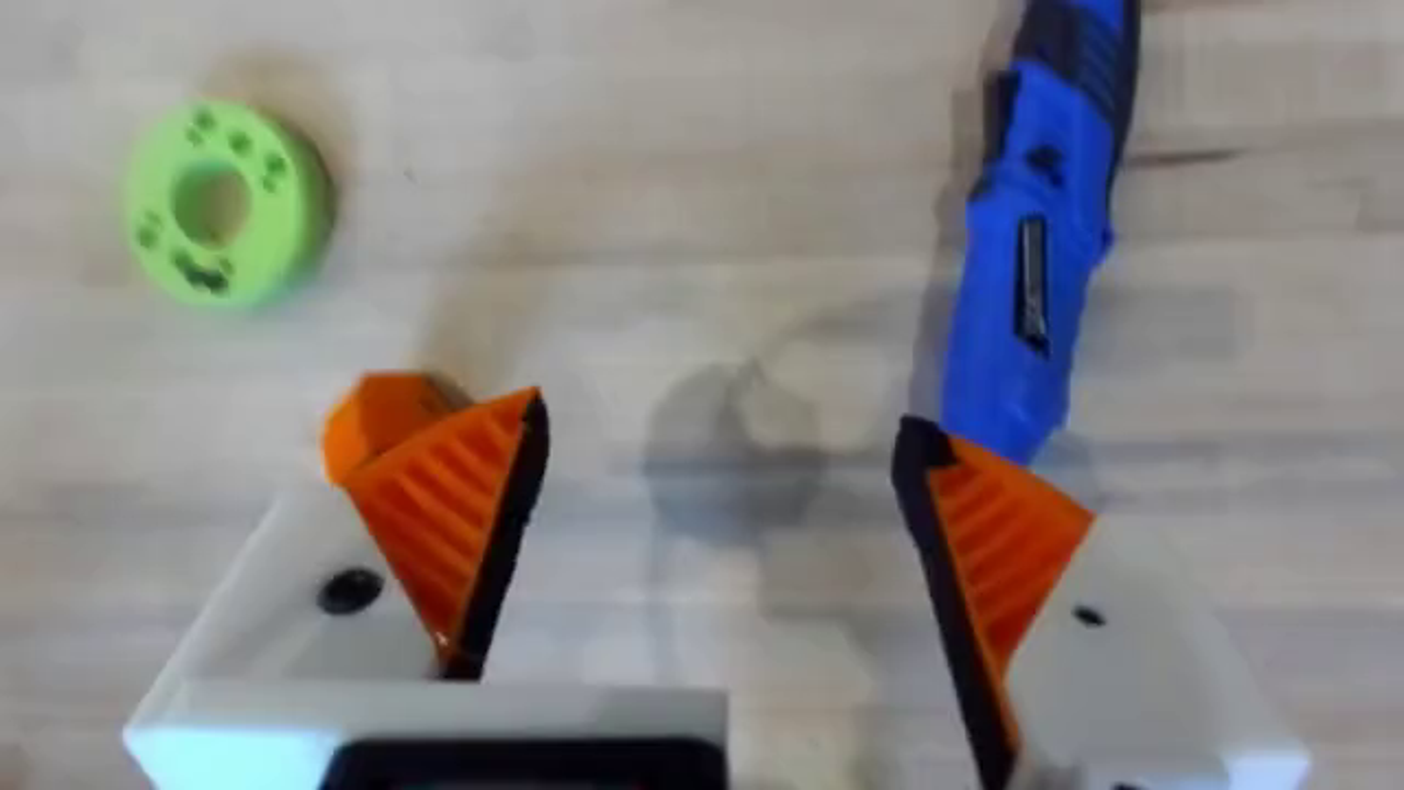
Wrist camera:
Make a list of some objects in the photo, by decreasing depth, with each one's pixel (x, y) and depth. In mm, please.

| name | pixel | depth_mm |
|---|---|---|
| green ring | [286, 227] | 348 |
| blue electric screwdriver | [1060, 117] | 293 |

